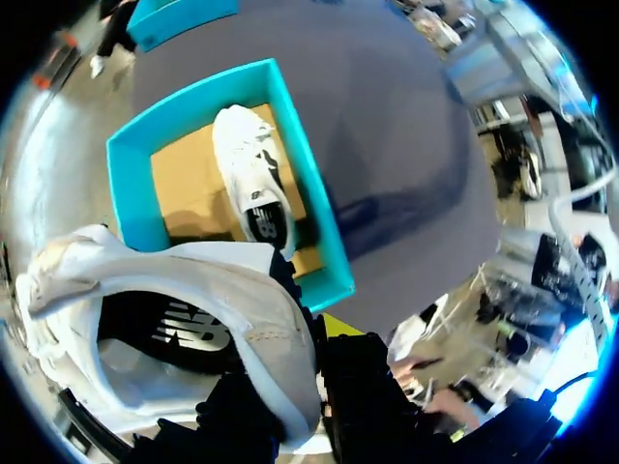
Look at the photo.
**Distance of the spot at pixel 403,178 from the lens? Measure in centimetres. No need to be exact. Digits only.**
42

**Distance from camera: which is greater, the spot at pixel 384,214 or the spot at pixel 273,78?**
spot at pixel 384,214

**So how far away from us is the spot at pixel 228,93 in this picture? Measure in centimetres. No need to be exact. Digits only.**
26

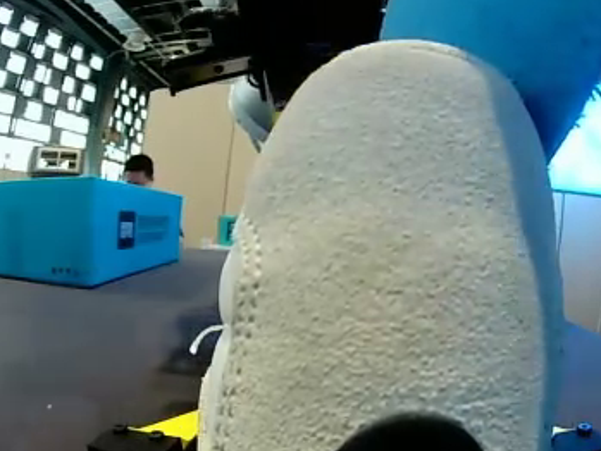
**Distance of the spot at pixel 186,167 from the lens? Measure in centimetres. No need to be exact. Digits only.**
252

**Distance from camera: which is greater, the spot at pixel 341,298 or the spot at pixel 224,174?**
spot at pixel 224,174

**So how far away from us is the spot at pixel 86,310 in this picture? Measure in centimetres. No need to be exact. Digits only.**
32

